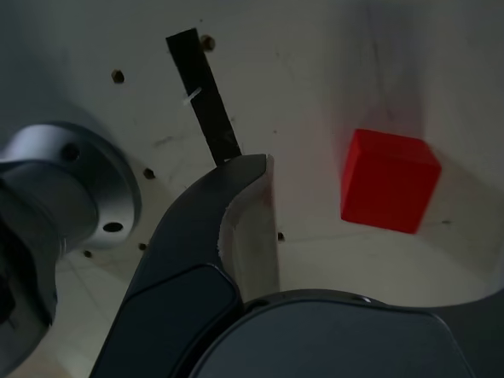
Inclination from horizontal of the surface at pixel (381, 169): 3 degrees
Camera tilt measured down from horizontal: 59 degrees
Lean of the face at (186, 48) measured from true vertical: 90 degrees
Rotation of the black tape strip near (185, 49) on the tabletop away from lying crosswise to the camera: 70 degrees
